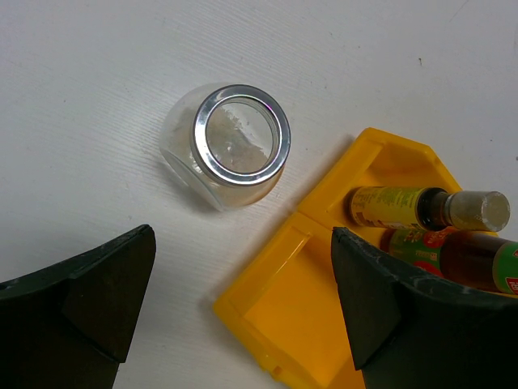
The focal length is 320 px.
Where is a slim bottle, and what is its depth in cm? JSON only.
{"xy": [387, 207], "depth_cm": 28.6}
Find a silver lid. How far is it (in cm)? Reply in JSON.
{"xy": [475, 211], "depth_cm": 21.3}
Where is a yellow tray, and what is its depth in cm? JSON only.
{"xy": [281, 308], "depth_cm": 32.6}
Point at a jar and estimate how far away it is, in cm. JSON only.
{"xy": [225, 137], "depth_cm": 21.1}
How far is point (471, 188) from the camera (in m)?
0.41
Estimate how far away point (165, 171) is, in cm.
29.6
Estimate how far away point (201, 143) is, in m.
0.20
